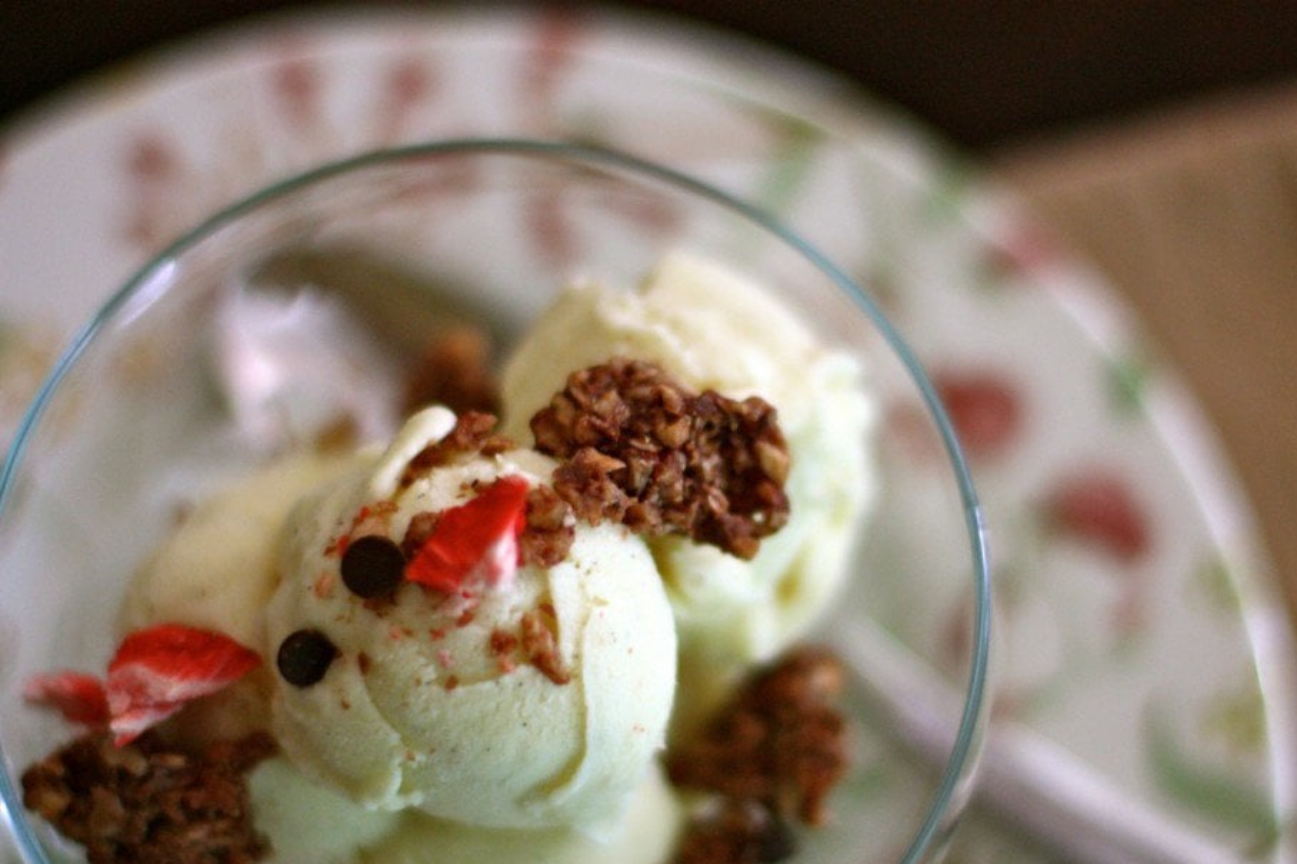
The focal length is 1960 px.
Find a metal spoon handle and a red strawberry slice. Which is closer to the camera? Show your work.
Metal spoon handle: at (1086, 814), depth: about 26.4 cm
Red strawberry slice: at (169, 674), depth: about 20.9 cm
Comparison: 20.9 < 26.4
Answer: red strawberry slice
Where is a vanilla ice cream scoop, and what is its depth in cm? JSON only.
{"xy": [729, 364], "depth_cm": 22.2}
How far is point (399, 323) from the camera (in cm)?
27.1
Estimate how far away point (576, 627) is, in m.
0.203
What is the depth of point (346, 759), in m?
0.206
